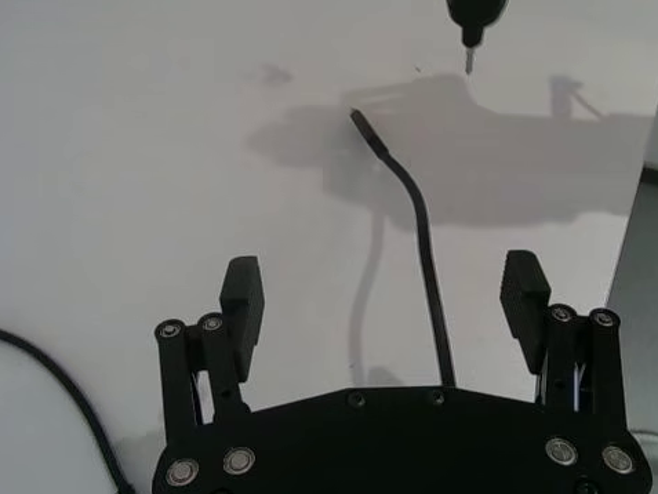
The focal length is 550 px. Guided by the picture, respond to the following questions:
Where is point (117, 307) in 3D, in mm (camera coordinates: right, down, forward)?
(-103, 29, 274)

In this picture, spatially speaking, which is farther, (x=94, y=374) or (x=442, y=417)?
(x=94, y=374)

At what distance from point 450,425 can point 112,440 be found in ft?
0.596

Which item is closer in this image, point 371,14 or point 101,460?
point 101,460

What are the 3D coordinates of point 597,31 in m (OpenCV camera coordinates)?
(0.194, -0.156, 0.375)

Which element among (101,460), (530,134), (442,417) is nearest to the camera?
(442,417)

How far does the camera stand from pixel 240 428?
0.113m

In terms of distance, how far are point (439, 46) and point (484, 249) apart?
170mm

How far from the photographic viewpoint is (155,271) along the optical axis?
28.3cm

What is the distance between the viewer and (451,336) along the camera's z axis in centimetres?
25.5

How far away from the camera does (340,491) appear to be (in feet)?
0.324

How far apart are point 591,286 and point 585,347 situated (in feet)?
0.467

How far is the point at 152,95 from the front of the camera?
352 millimetres

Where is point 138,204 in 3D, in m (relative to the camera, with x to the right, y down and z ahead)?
(-0.104, -0.023, 0.303)

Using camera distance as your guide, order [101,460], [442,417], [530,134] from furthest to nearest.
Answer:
[530,134] → [101,460] → [442,417]

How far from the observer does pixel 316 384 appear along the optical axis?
0.809 feet

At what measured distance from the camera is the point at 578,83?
350 mm

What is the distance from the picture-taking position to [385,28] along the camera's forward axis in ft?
1.273

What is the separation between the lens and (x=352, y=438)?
4.26 inches

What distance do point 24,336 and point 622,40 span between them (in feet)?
1.362

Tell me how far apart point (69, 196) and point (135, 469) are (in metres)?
0.156

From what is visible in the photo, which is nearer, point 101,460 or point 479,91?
point 101,460

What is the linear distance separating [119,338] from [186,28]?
0.784ft
